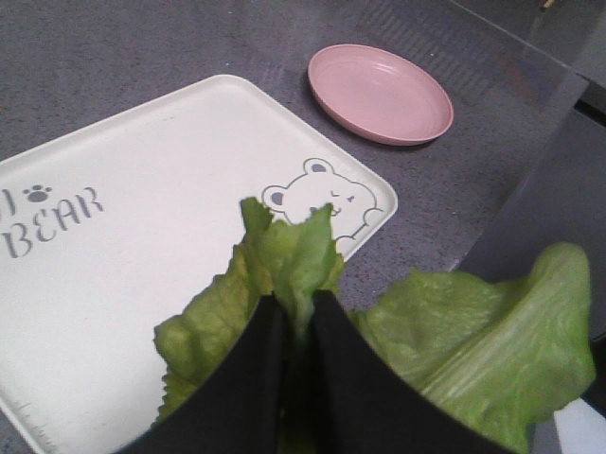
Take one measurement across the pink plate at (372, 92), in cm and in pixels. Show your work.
Real span ≈ 19.3 cm
Opposite edges: (310, 63), (448, 128)
Span in pixels = √((448 − 310)² + (128 − 63)²) = 153 px
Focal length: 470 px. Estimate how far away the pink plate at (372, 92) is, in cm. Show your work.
Distance from the camera = focal length × real span ÷ span in pixels = 470 × 19.3 ÷ 153 = 59.3 cm
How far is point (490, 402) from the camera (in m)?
0.129
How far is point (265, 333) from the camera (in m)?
0.093
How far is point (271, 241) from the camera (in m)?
0.126
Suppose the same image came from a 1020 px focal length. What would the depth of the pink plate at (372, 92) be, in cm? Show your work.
Distance from the camera = focal length × real span ÷ span in pixels = 1020 × 19.3 ÷ 153 = 128.7 cm
